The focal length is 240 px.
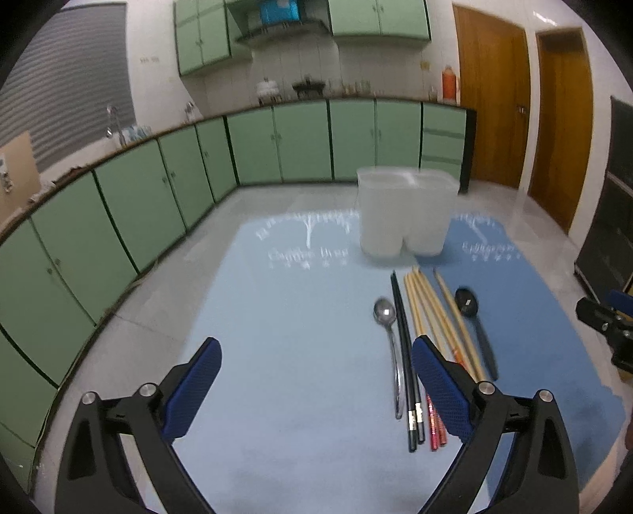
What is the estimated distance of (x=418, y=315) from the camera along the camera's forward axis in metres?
0.282

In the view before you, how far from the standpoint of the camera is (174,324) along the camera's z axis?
96.1cm

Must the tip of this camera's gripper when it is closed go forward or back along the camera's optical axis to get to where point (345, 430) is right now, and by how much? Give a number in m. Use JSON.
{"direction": "forward", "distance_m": 0.058}

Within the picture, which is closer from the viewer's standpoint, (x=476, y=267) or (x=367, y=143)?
(x=476, y=267)

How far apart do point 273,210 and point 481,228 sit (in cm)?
150.1

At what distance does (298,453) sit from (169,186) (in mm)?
1640

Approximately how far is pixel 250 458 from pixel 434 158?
2108 mm

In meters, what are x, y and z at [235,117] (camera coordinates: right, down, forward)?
(-0.720, -1.348, 1.769)

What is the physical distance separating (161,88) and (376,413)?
2674mm

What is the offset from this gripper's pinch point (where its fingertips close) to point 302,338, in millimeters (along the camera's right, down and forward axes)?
(-16, 47, 146)

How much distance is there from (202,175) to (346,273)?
1.757 m

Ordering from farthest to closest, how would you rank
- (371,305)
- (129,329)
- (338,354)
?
(129,329) > (371,305) > (338,354)

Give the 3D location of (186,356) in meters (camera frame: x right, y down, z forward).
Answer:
(-0.164, 0.111, 0.260)

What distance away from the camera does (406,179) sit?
327mm

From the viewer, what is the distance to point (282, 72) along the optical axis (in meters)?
1.828

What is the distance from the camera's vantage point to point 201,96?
6.530ft

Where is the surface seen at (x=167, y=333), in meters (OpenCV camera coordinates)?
(-0.668, 0.292, 0.920)

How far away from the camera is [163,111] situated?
1567 mm

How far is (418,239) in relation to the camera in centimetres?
36.3

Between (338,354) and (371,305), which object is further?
(371,305)

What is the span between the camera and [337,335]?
0.277 metres

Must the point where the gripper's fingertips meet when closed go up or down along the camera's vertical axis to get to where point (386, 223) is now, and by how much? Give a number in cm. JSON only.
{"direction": "up", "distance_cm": 10.2}

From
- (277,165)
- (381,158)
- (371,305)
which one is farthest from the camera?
(277,165)

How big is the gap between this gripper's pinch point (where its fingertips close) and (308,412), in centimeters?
13.0

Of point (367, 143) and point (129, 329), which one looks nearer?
point (129, 329)

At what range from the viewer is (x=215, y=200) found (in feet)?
6.159

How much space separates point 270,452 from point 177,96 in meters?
2.776
